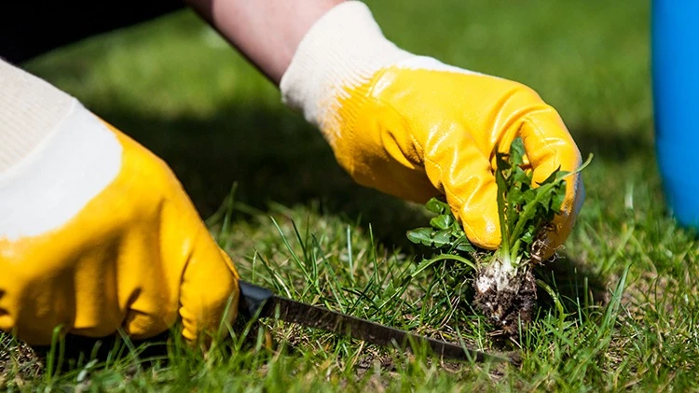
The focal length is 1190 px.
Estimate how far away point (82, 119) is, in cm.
59.1
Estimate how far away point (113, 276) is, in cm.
58.5
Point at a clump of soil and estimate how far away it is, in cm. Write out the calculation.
Pixel: (505, 297)
Opposite edges: (489, 264), (518, 335)
Apparent size = √((518 − 489)² + (335 − 264)²) = 77 px
Real size ≈ 4.0 cm
Depth = focal length × real size / apparent size = 1190 × 4.0 / 77 = 61.8 cm
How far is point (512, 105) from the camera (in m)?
0.661
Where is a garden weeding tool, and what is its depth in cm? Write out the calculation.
Pixel: (348, 325)
Opposite edges: (241, 297), (518, 361)
Apparent size = √((518 − 241)² + (361 − 297)²) = 284 px
Real size ≈ 14.9 cm
Depth = focal length × real size / apparent size = 1190 × 14.9 / 284 = 62.4 cm
